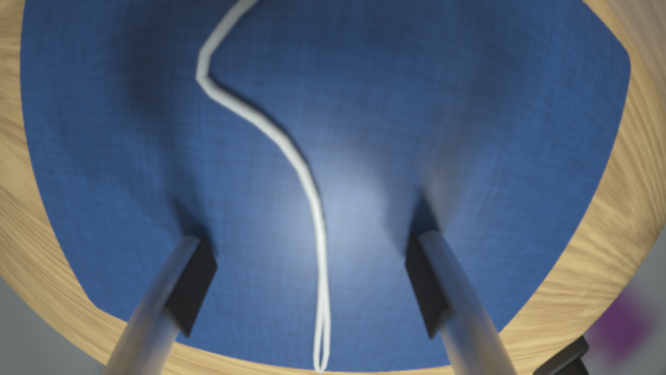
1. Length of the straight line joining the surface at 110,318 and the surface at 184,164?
16 cm
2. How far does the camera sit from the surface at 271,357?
12 cm
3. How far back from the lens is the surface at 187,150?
6 cm
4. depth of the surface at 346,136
6 cm
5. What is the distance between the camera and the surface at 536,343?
14 cm
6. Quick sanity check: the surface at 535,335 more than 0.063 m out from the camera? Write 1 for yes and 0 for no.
1
